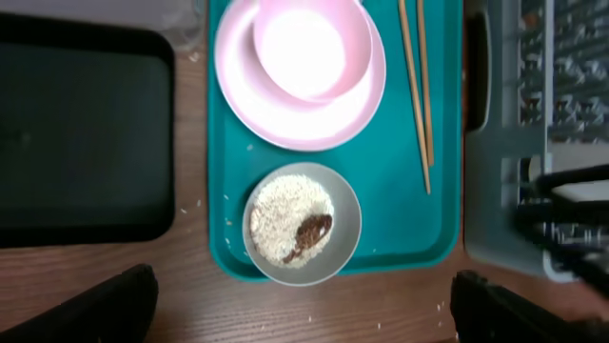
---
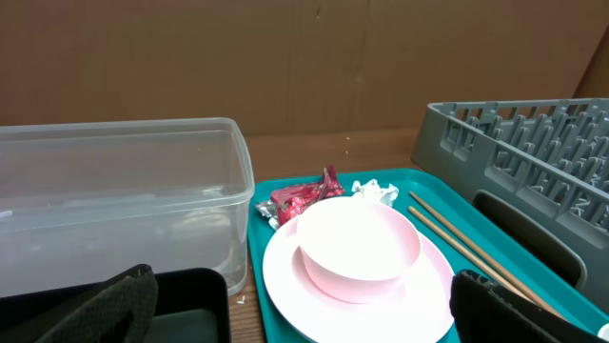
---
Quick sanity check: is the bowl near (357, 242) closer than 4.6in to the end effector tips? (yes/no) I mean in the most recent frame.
No
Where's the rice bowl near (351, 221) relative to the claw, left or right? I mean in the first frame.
Hmm, right.
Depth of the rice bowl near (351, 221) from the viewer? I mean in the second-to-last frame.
Approximately 13.0in.
